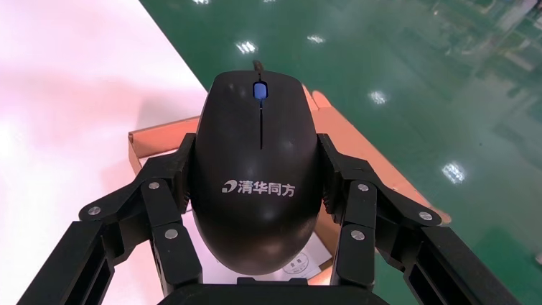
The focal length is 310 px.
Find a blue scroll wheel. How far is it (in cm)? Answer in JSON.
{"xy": [259, 89], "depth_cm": 14.4}
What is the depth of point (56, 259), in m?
0.083
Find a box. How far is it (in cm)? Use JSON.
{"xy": [151, 141], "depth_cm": 38.5}
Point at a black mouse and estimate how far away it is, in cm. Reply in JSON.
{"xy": [255, 182], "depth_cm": 12.2}
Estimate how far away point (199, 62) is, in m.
1.894
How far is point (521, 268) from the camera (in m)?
1.329
